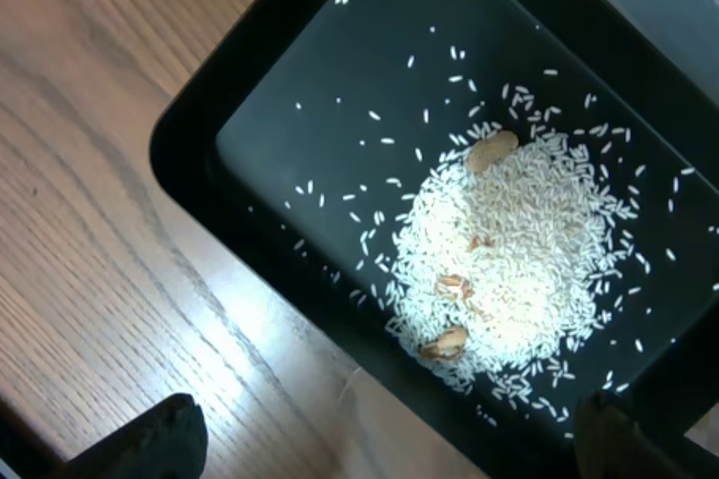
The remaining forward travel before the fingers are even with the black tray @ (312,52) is 20 centimeters.
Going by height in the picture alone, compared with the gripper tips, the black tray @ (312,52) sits higher.
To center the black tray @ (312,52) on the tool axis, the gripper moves 4 centimeters left and 4 centimeters up.
